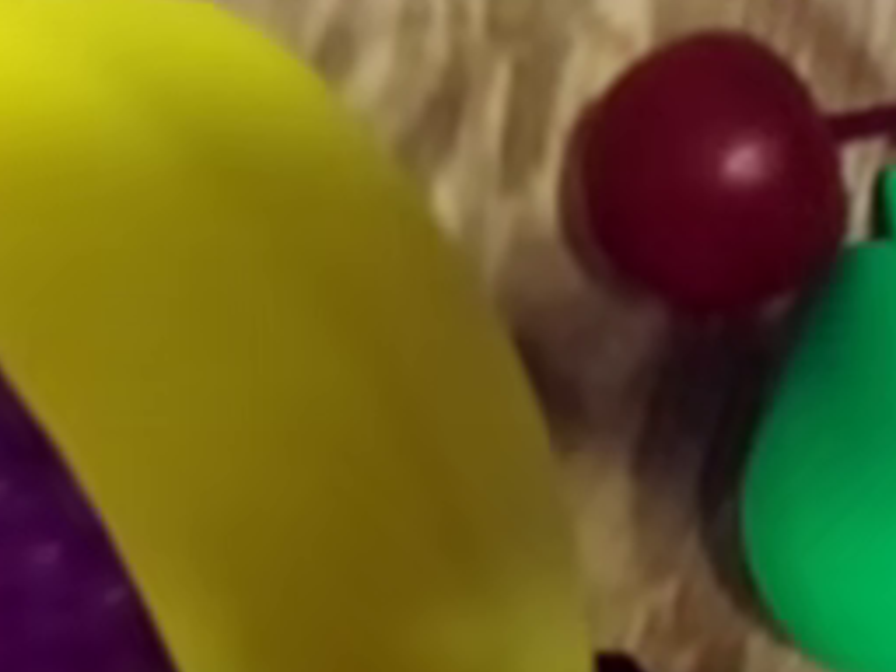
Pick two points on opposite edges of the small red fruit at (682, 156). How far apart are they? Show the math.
Actual size ≈ 5.1 cm
Endpoints: (586, 112), (840, 229)
Apparent size = sqrt((840 - 586)^2 + (229 - 112)^2) = 280 px
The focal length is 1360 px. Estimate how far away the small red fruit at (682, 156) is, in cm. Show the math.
Depth = focal length * actual size / apparent size = 1360 * 5.1 / 280 = 24.8 cm
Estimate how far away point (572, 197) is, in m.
0.275
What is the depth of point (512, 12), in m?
0.270
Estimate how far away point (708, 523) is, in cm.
28.5
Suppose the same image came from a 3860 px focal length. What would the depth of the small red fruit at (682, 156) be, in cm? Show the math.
Depth = focal length * actual size / apparent size = 3860 * 5.1 / 280 = 70.3 cm
